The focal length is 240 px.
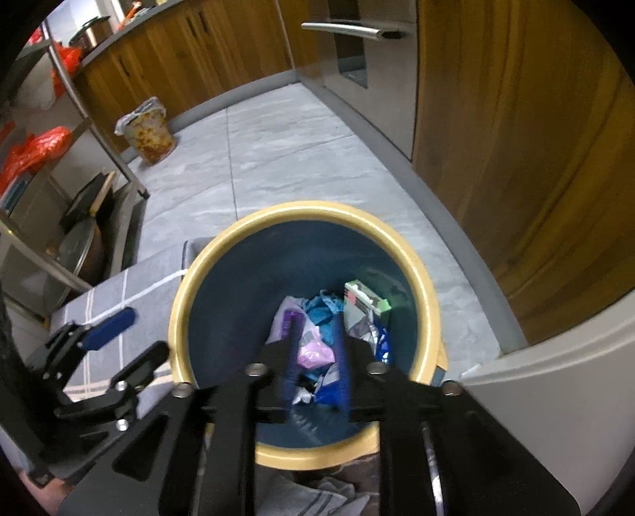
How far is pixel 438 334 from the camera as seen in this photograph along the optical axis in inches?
6.77

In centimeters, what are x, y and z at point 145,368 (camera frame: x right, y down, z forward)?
(-11.3, 6.9, 11.9)

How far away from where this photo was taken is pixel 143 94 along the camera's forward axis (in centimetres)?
82.3

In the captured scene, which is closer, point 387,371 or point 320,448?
point 387,371

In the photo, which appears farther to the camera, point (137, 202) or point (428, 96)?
point (137, 202)

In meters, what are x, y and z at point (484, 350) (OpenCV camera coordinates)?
(0.327, 0.174, 0.377)

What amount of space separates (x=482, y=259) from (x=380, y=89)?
17.02 inches

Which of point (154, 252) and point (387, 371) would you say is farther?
point (154, 252)

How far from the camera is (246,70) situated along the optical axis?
979mm

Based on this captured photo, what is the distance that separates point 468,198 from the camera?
348 mm

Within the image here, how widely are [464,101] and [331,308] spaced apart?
38.0 centimetres

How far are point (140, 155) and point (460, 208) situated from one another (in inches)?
53.14

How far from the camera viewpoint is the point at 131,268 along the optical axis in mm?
316

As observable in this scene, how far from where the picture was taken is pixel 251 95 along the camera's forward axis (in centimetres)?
112.0

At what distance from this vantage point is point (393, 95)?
41.5 centimetres

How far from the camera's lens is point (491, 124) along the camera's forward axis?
22.3 centimetres

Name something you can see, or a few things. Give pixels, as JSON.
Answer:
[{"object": "metal shelf rack", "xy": [48, 167]}]

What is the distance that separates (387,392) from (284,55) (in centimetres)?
149.1
